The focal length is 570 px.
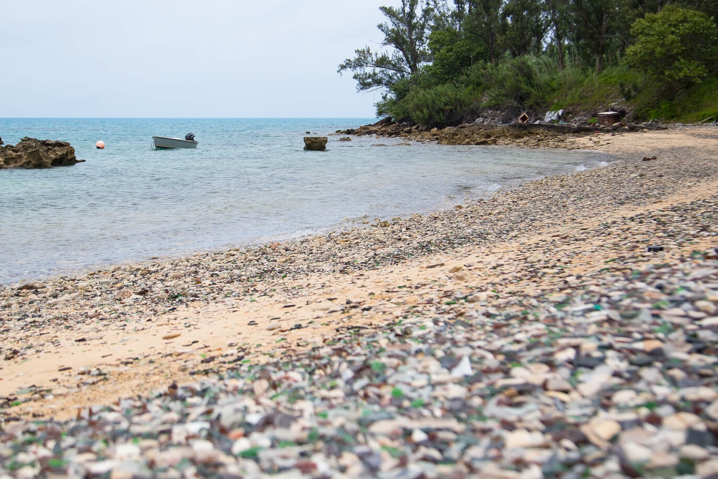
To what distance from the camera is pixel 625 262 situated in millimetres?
6141

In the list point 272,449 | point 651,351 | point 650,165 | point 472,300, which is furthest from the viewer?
point 650,165

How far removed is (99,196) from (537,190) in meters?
14.5

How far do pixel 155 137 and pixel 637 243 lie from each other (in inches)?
1848

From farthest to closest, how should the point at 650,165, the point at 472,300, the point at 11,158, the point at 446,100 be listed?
1. the point at 446,100
2. the point at 11,158
3. the point at 650,165
4. the point at 472,300

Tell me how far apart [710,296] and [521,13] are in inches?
2179

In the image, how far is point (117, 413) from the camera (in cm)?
363

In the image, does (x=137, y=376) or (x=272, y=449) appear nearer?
(x=272, y=449)

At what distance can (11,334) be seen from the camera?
6.70m

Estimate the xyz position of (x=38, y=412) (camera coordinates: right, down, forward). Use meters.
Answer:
(-2.23, 1.20, 3.97)

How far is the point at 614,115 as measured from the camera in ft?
130

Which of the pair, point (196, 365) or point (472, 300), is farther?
point (472, 300)

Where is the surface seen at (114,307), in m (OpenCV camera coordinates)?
(-3.24, 0.90, 7.49)

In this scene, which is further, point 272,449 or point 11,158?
point 11,158

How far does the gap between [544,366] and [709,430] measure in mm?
993

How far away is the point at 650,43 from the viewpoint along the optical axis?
37.0 metres

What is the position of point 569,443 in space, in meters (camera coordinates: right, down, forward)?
(1.00, 0.97, 2.78)

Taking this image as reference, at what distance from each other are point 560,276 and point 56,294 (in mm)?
6955

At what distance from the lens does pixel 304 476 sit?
2682mm

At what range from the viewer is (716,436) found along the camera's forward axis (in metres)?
2.66

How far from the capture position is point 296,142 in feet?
189

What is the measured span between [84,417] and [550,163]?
24.2m

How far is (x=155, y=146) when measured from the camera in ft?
158
